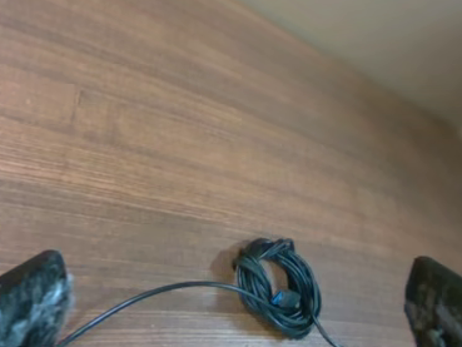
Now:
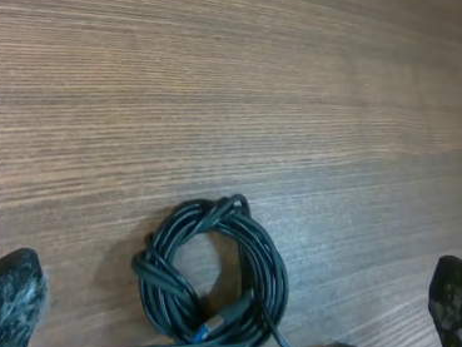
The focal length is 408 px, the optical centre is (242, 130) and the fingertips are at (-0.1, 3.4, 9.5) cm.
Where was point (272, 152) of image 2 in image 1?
[306, 228]
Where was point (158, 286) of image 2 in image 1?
[251, 270]
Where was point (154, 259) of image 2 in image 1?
[249, 257]
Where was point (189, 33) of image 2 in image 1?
[260, 149]
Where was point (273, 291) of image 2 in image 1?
[313, 296]
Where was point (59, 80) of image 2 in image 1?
[197, 157]
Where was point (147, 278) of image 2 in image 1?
[245, 265]
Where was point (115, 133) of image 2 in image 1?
[223, 192]
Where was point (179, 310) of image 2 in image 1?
[261, 288]
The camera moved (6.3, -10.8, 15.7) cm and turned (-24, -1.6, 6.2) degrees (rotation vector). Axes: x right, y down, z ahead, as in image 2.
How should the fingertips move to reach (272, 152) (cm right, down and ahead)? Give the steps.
In image 1: (306, 228)
Lens distortion: small
Corrected for the turn = (306, 228) rotated by (24, 1.6, -6.2) degrees = (318, 47)
Shift in y = 47 - 152 = -105 px
Pixels from centre = 47 - 130 = -83 px
Depth = (focal length * move down - pixels from centre * move ahead) / shift = (408 * (-10.8) - (-83) * 15.7) / (-105) = (-4406.4 - (-1303.1)) / (-105) = -3103.3 / (-105) = 29.6 cm
Right of the camera = (x - centre x) * depth / focal length = (272 - 242) * 29.6 / 408 = 2.2 cm
Down from the camera = (y - centre y) * depth / focal length = (152 - 130) * 29.6 / 408 = 1.6 cm
Offset = (right, down, depth) - fingertips = (2.2, 1.6, 29.6) - (-0.1, 3.4, 9.5) = (2.3, -1.8, 20.1) cm
Would the fingertips close on that exact spot? no
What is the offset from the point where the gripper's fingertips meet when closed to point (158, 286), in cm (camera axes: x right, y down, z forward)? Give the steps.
In image 1: (251, 270)
Lens distortion: small
Corrected for the turn = (251, 270) rotated by (24, 1.6, -6.2) degrees = (267, 92)
Shift in y = 92 - 286 = -194 px
Pixels from centre = 92 - 130 = -38 px
Depth = (focal length * move down - pixels from centre * move ahead) / shift = (408 * (-10.8) - (-38) * 15.7) / (-194) = (-4406.4 - (-596.6)) / (-194) = -3809.8 / (-194) = 19.6 cm
Right of the camera = (x - centre x) * depth / focal length = (158 - 242) * 19.6 / 408 = -4.0 cm
Down from the camera = (y - centre y) * depth / focal length = (286 - 130) * 19.6 / 408 = 7.5 cm
Offset = (right, down, depth) - fingertips = (-4.0, 7.5, 19.6) - (-0.1, 3.4, 9.5) = (-3.9, 4.1, 10.1) cm
Would the fingertips close on that exact spot? no
